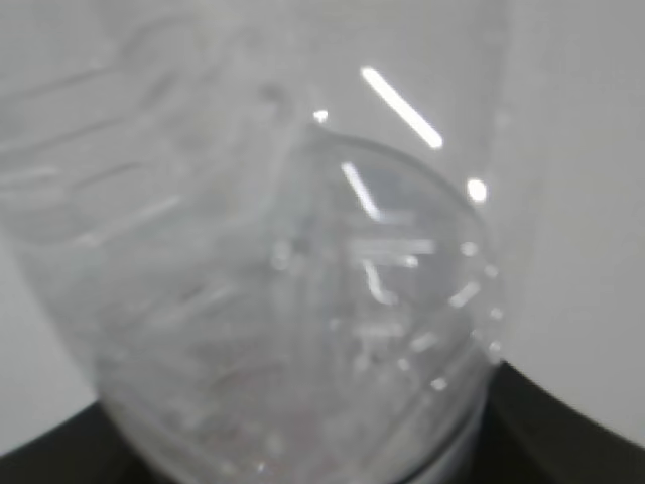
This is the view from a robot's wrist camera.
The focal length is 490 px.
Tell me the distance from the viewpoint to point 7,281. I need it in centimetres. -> 31.8 centimetres
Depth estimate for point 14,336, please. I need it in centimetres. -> 31.4 centimetres
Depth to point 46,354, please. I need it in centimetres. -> 33.5 centimetres
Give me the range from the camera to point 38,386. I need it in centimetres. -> 32.2 centimetres
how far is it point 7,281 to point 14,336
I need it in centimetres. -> 3.5 centimetres
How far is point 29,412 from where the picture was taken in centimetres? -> 31.0 centimetres
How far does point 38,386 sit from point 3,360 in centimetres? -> 3.2 centimetres
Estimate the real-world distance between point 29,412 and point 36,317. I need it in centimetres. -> 6.1 centimetres
